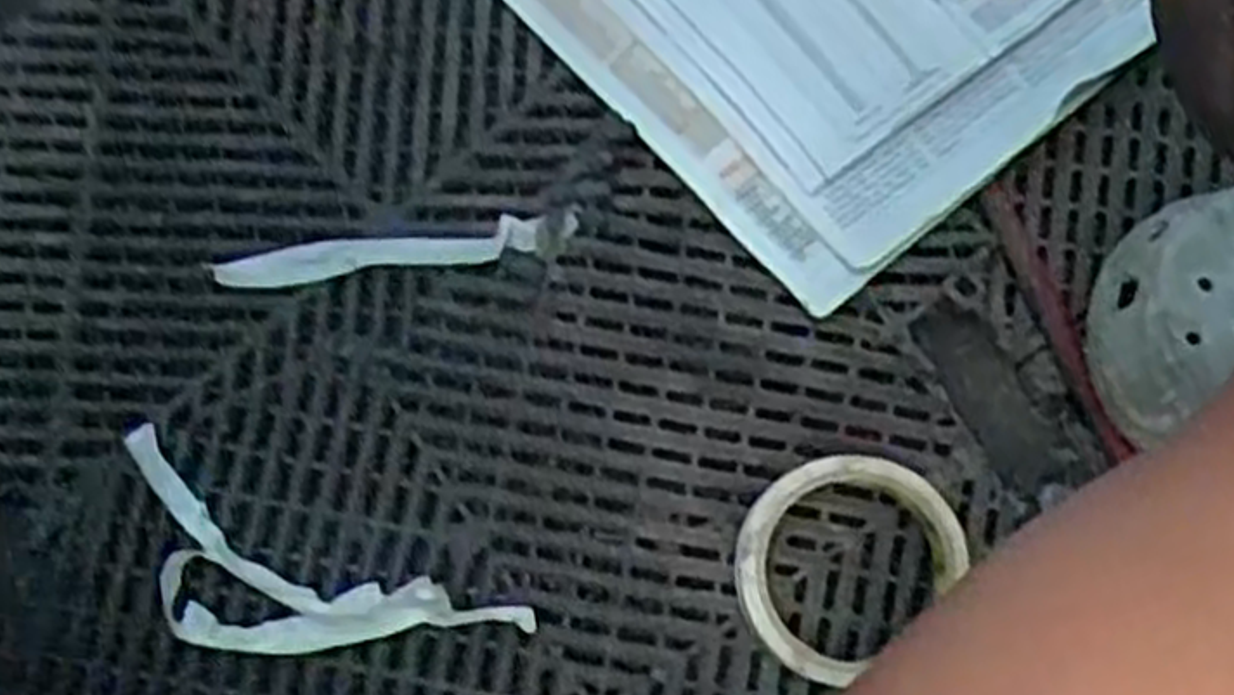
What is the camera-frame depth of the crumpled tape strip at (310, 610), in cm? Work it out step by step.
Opposite edges: (124, 438), (532, 634)
Real span across the view ≈ 18.9 cm
Apparent span = √((532 - 124)² + (634 - 438)²) = 453 px
Focal length ≈ 1380 px
Distance = focal length · real span / apparent span = 1380 · 18.9 / 453 = 57.6 cm
